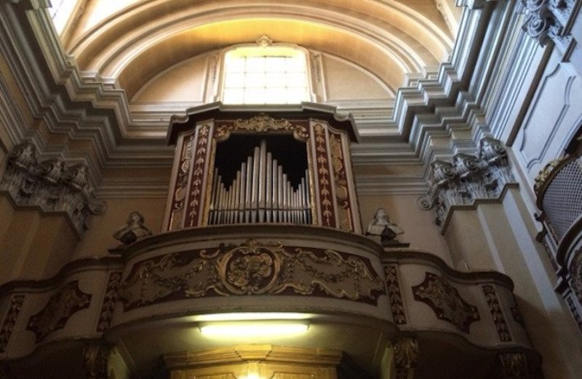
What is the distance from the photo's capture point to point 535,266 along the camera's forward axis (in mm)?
6637

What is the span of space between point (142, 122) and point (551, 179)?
691cm

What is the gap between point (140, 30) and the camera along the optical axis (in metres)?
11.0

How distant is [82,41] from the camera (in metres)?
10.2

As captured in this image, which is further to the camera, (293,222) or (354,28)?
(354,28)

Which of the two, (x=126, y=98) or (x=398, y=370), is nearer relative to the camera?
(x=398, y=370)

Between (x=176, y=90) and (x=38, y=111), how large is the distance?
308cm

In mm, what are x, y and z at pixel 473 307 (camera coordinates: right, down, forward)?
(1928, 1243, 5828)

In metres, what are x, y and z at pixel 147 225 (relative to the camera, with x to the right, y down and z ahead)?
(-2.19, 0.55, 8.39)

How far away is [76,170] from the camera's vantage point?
324 inches

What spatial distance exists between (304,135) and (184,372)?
357cm

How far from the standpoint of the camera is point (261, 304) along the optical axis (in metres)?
4.97

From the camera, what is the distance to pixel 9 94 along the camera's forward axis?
757 cm

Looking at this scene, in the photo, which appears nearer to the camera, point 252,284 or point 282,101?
point 252,284

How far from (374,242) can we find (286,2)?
7530 mm

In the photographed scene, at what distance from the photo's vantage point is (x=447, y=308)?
5531mm

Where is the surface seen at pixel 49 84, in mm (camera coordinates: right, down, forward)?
(-3756, -1626, 8578)

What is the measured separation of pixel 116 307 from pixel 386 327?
2.62 metres

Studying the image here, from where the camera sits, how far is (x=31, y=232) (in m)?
7.41

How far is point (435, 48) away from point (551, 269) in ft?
17.8

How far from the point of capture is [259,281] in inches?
203

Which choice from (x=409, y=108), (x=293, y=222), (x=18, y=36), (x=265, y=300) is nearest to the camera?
(x=265, y=300)

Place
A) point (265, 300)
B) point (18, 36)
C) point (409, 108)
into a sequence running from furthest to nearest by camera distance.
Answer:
point (409, 108) → point (18, 36) → point (265, 300)
